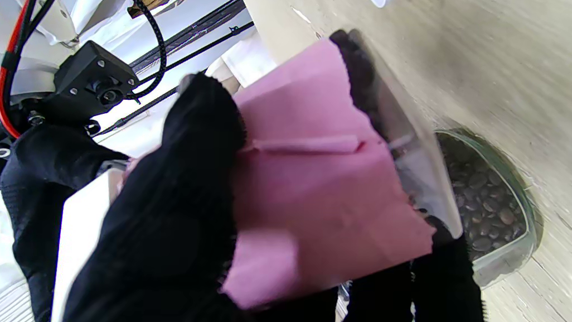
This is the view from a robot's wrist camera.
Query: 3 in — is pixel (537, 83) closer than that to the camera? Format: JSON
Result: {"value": false}
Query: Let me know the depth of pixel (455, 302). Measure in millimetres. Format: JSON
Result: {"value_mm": 96}
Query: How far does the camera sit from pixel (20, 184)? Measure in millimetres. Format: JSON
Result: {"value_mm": 175}
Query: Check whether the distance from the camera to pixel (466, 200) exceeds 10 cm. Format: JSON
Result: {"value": true}
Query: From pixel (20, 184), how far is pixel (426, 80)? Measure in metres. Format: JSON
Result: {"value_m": 0.276}
